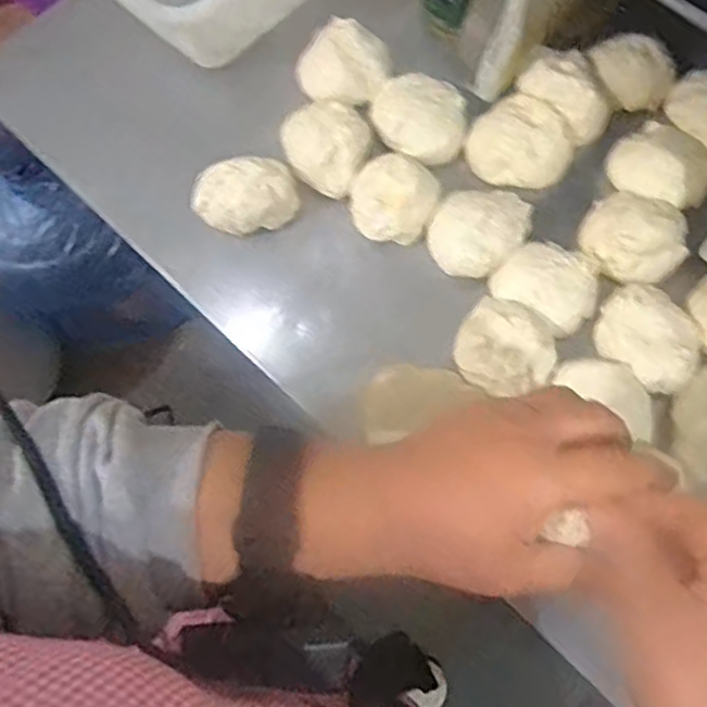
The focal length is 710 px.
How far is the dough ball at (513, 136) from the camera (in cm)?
55.0
